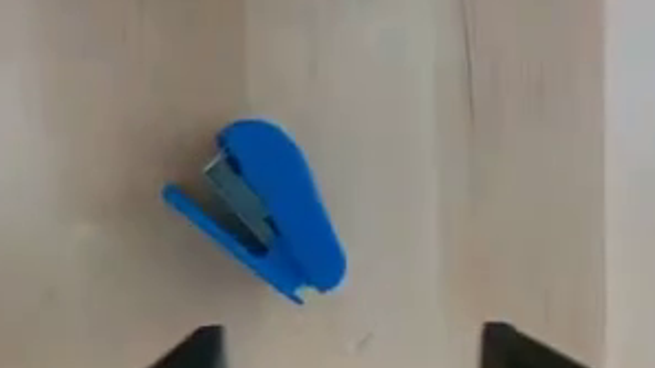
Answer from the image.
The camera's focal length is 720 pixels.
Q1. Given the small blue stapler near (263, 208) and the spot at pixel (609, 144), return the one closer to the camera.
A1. I'd say the small blue stapler near (263, 208).

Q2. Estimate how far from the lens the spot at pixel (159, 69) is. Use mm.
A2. 152 mm, roughly.

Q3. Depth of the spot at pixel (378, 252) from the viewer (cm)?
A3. It's roughly 16.6 cm from the lens.

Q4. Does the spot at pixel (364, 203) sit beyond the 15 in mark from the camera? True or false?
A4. False.

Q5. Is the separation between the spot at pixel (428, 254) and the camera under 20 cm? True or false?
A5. True.

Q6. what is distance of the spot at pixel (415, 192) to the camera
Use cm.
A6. Roughly 16.8 cm from the viewpoint.

